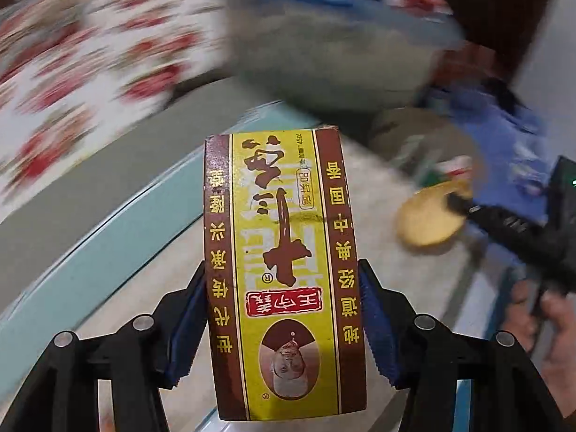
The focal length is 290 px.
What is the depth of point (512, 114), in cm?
70.2
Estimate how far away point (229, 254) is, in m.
0.104
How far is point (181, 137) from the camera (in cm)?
39.9
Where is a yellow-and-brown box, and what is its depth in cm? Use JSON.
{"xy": [286, 328], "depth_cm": 9.5}
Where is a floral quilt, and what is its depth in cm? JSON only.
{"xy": [98, 63], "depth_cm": 67.7}
